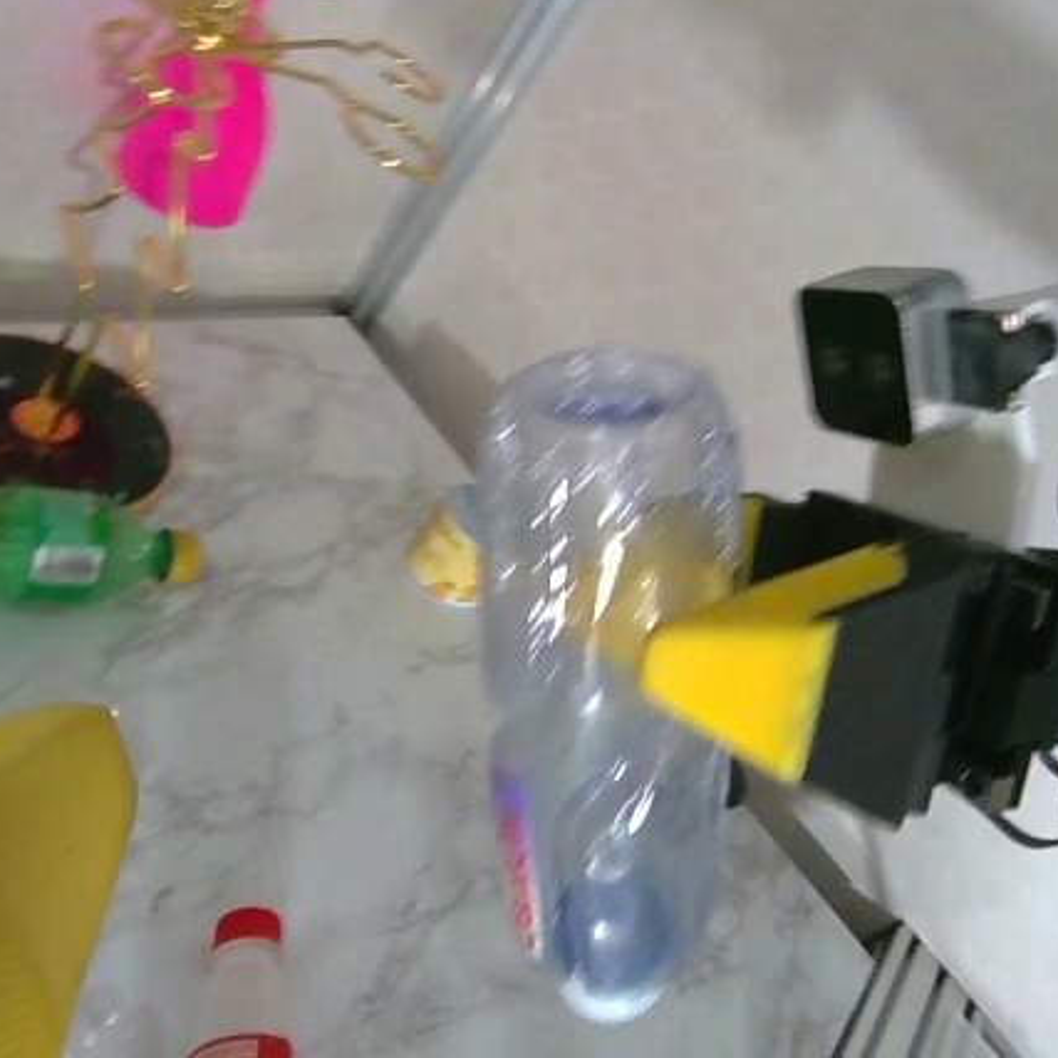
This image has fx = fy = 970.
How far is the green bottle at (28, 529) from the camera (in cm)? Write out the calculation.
True span ~ 5.8 cm
Edges: (27, 600), (29, 486)
Apparent span = sqrt((29 - 27)**2 + (600 - 486)**2) = 114 px
Depth = focal length * true span / apparent span = 970 * 5.8 / 114 = 49.4 cm
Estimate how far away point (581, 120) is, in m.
0.815
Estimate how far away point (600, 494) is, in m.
0.192
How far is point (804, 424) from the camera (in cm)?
75.3
